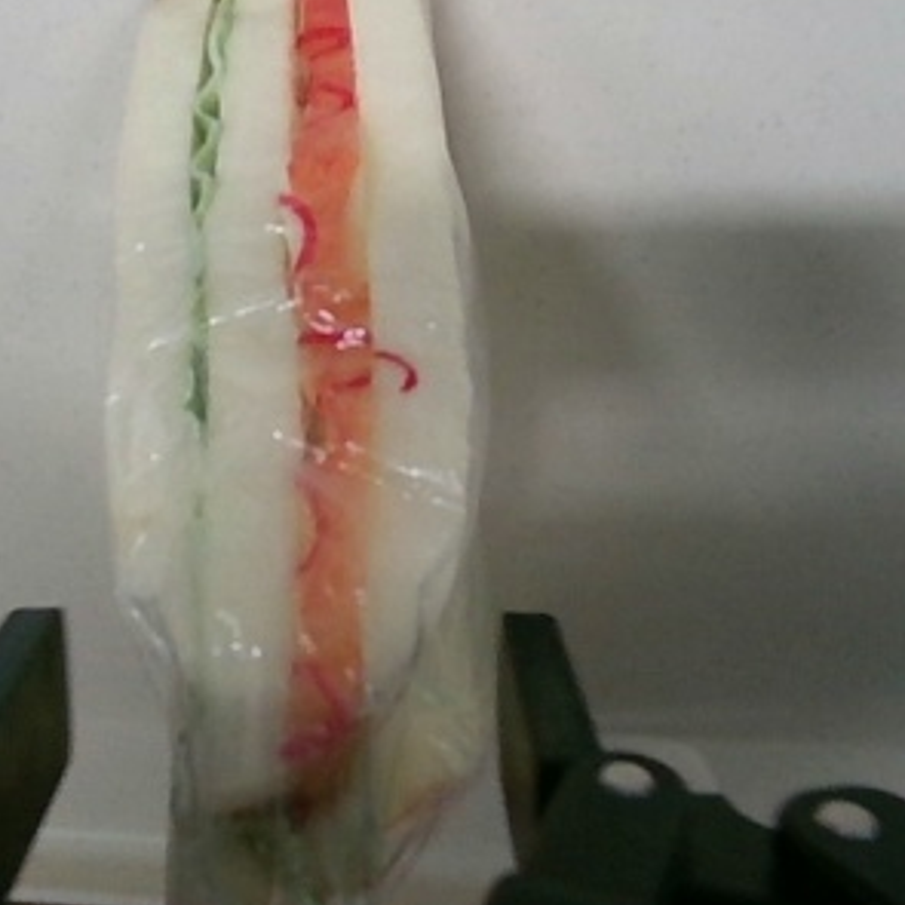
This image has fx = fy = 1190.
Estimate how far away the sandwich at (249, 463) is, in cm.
15.5
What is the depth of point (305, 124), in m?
0.178
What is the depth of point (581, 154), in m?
0.211
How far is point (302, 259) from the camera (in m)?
0.165
